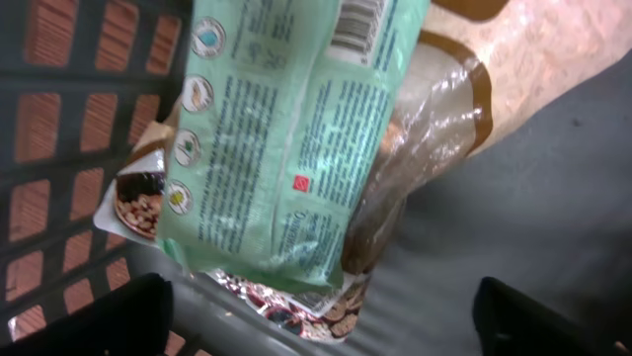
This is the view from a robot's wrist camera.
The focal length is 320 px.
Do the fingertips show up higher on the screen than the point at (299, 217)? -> No.
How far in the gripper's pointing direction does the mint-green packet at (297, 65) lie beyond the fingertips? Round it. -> It's 3 cm.
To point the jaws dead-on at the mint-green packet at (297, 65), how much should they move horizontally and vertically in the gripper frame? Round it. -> Go 1 cm to the left and 6 cm up.
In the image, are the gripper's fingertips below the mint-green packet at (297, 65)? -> Yes.
